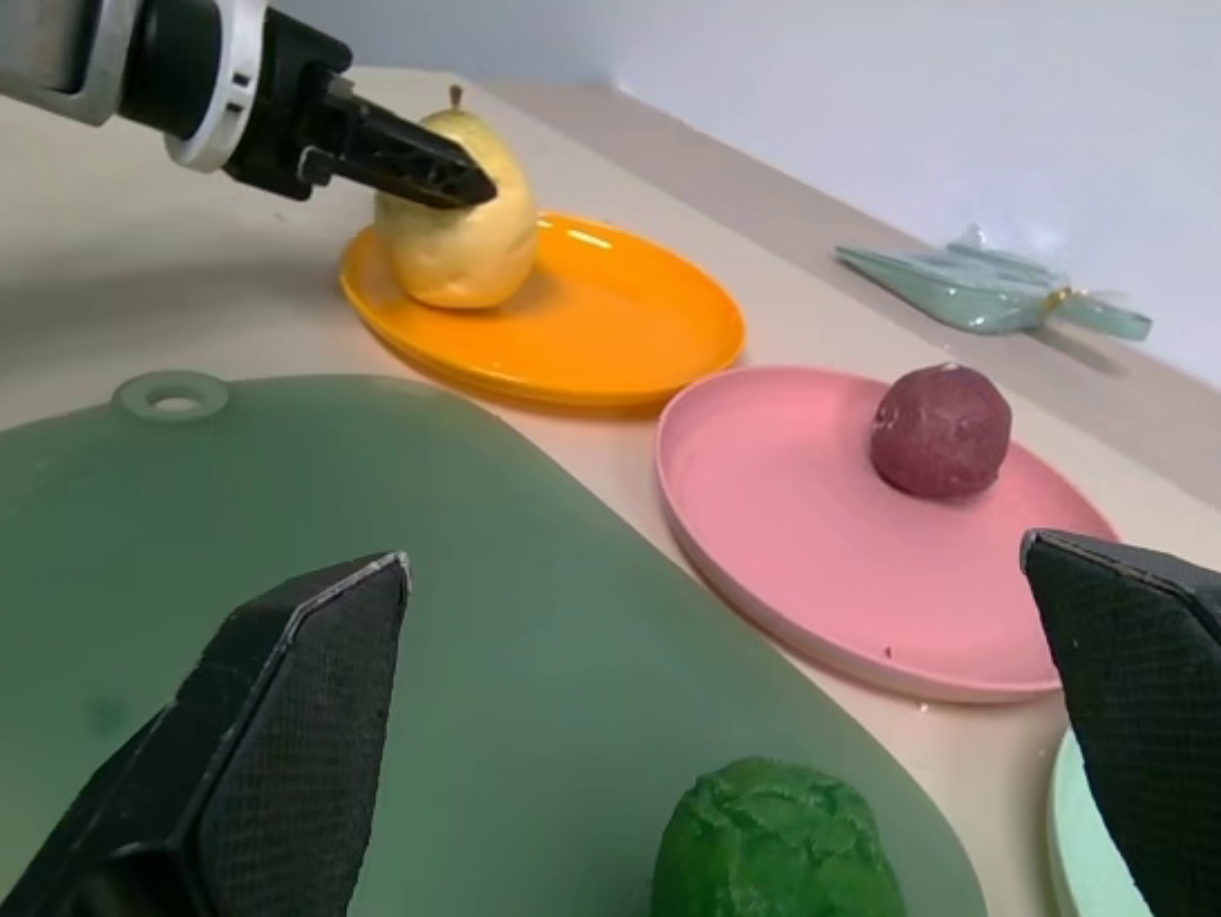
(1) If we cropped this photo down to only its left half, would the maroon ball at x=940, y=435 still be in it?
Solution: No.
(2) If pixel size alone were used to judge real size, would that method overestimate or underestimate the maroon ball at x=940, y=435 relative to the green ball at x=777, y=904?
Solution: Underestimate.
